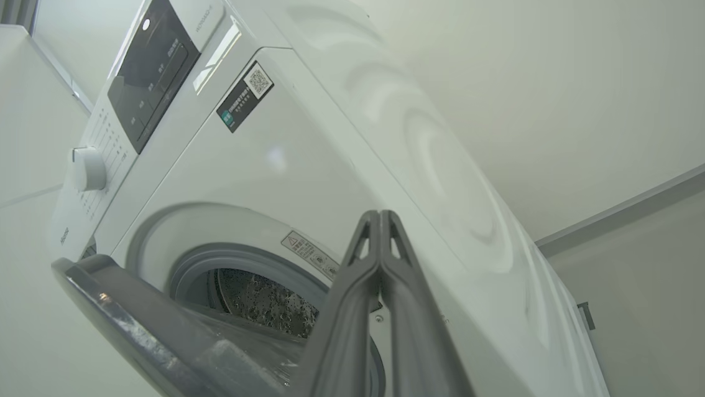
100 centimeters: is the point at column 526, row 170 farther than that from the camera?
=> nope
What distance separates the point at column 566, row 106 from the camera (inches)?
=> approximately 26.5 inches
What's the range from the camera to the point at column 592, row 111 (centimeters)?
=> approximately 65.8 centimeters
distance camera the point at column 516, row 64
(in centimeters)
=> approximately 68.1 centimeters
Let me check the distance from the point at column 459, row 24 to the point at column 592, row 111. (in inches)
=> approximately 14.1 inches
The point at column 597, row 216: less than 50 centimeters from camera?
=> nope
